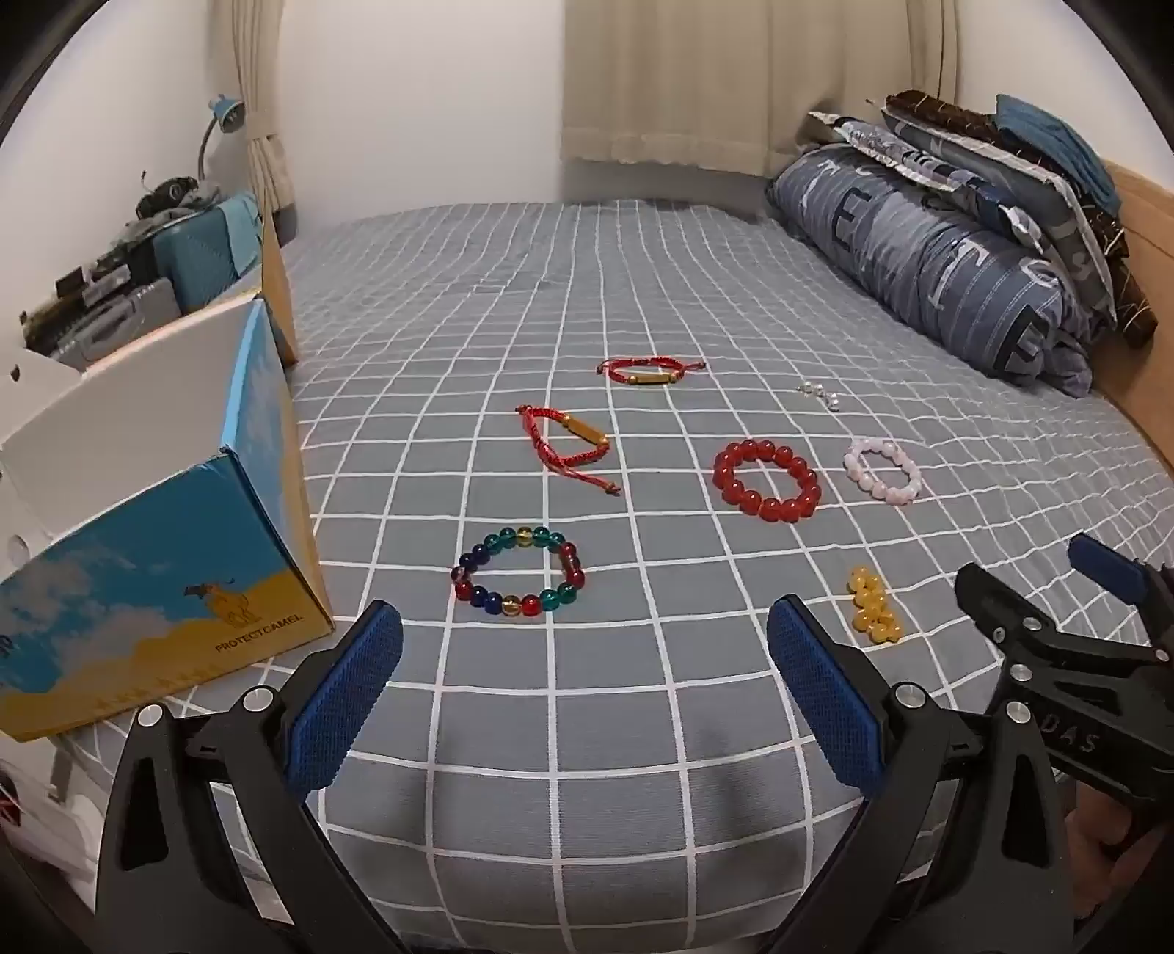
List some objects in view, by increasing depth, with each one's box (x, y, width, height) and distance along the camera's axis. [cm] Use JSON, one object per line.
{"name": "multicolored bead bracelet", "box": [451, 526, 135, 91], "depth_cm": 21.0}
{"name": "red bead bracelet", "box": [712, 439, 110, 84], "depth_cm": 25.9}
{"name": "red braided bracelet", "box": [517, 405, 104, 90], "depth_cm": 33.1}
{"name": "red braided bracelet", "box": [597, 356, 109, 29], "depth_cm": 41.1}

